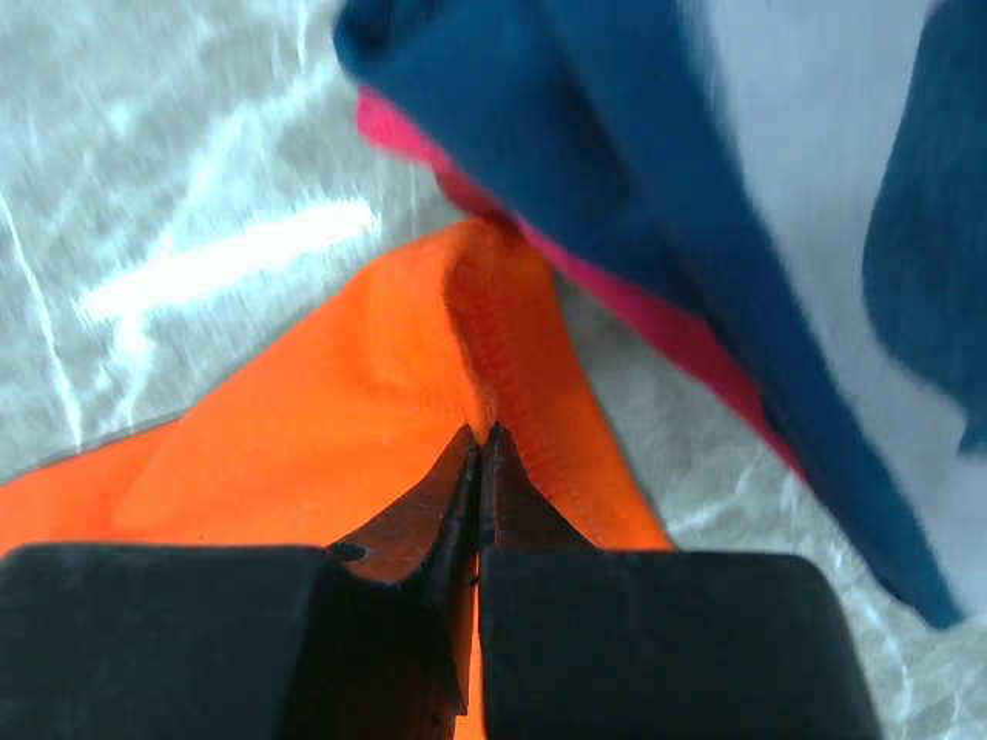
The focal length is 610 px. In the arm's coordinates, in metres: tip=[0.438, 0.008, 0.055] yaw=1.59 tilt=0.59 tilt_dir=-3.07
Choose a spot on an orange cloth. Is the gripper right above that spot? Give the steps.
Orange cloth: at (443, 338)
Going straight down, the gripper lands at: (489, 417)
Offset right in the image ≈ -0.013 m
Offset up in the image ≈ 0.021 m
Image right, in the arm's axes = (cos(yaw), sin(yaw)) = (cos(1.59), sin(1.59)) = (-0.019, 1.000)
Image up, in the arm's axes = (-sin(yaw), cos(yaw)) = (-1.000, -0.019)
Move = offset right × image right + offset up × image up = -0.013 × (-0.019, 1.000) + 0.021 × (-1.000, -0.019) = (-0.021, -0.013) m
Target = tip + move = (0.438, 0.008) + (-0.021, -0.013) = (0.417, -0.005) m
Distance to move = √((-0.021)² + (-0.013)²) = 0.025 m
Lined up (within 0.02 m)? 0.025 ≥ 0.02, so no
